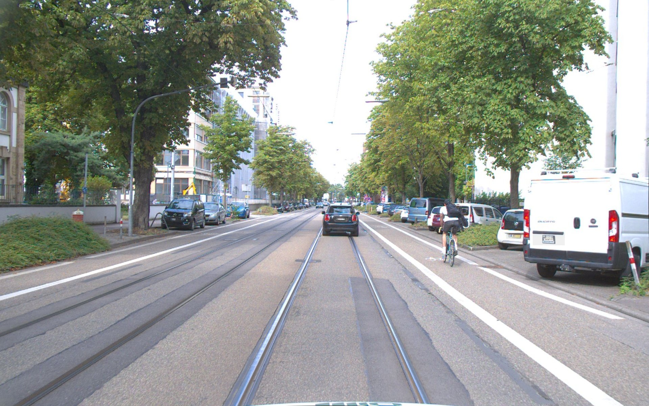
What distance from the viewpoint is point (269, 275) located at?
448 inches

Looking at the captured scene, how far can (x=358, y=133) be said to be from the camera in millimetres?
61002

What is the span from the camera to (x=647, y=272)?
36.2 ft

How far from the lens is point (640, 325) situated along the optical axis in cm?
760

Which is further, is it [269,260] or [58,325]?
[269,260]

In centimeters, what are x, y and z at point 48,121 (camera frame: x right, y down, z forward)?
(-2049, -540, 3980)

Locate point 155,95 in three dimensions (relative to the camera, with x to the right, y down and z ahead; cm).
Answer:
(-763, -436, 2392)

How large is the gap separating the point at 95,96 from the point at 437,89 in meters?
16.4

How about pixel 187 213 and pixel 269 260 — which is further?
pixel 187 213

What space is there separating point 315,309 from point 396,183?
57036 millimetres

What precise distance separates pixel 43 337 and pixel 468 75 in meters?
19.4

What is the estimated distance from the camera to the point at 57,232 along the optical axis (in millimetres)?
16074

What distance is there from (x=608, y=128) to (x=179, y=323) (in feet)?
113

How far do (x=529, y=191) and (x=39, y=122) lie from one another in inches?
1478

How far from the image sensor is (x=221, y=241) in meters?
21.2

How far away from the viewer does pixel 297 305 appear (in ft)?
26.8

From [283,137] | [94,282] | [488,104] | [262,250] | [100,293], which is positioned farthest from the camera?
[283,137]

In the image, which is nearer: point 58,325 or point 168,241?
point 58,325

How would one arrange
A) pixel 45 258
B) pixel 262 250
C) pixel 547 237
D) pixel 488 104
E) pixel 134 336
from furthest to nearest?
1. pixel 488 104
2. pixel 262 250
3. pixel 45 258
4. pixel 547 237
5. pixel 134 336

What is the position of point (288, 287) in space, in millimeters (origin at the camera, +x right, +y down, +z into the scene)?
(-746, 1506, 9799)

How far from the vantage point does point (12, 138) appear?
31519 mm

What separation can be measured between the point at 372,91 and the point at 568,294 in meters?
27.0

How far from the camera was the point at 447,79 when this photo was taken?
80.8 feet
